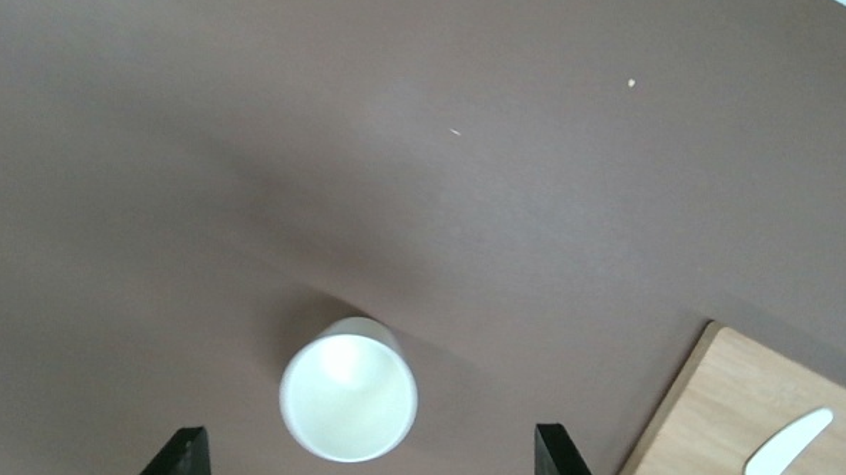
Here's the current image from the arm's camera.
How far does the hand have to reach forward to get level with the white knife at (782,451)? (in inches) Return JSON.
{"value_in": 8.1}
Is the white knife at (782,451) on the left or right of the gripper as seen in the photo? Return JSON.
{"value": "right"}
